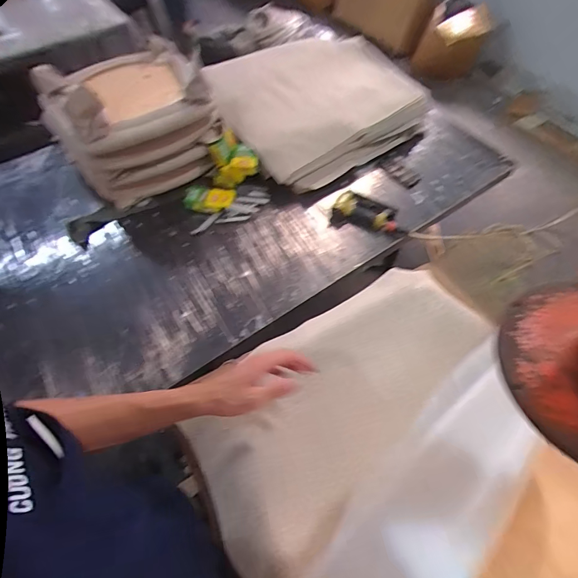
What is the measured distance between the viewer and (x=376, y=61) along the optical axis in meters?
1.471

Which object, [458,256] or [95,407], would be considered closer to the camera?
[95,407]

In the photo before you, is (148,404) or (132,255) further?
(132,255)

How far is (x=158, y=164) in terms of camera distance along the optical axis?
3.900 feet

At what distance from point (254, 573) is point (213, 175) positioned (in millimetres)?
1163

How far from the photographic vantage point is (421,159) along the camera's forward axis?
1.498 meters

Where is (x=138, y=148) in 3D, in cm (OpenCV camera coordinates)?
(-43.9, -41.0, 111.1)

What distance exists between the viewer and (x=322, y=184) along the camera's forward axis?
1.328 meters

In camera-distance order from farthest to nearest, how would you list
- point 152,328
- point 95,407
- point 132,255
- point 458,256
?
point 458,256 > point 132,255 > point 152,328 > point 95,407

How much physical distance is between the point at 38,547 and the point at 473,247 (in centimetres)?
193.4

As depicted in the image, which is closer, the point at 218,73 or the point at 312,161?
the point at 312,161

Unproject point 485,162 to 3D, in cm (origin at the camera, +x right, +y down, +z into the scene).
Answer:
(74.3, -47.7, 144.3)

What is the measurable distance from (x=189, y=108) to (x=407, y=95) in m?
0.811

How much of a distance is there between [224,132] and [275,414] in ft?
3.177

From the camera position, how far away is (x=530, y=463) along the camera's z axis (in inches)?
14.78

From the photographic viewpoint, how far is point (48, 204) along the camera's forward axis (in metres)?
1.348

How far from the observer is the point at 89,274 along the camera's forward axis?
1185mm

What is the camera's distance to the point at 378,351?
0.709 metres

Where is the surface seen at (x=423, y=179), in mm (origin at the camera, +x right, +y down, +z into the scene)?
(492, -403, 1396)

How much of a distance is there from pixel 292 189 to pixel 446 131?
0.734m

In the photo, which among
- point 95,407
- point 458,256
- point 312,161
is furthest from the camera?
point 458,256

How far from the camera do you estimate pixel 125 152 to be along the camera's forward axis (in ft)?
3.690

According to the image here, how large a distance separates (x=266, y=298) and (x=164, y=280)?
1.039 ft
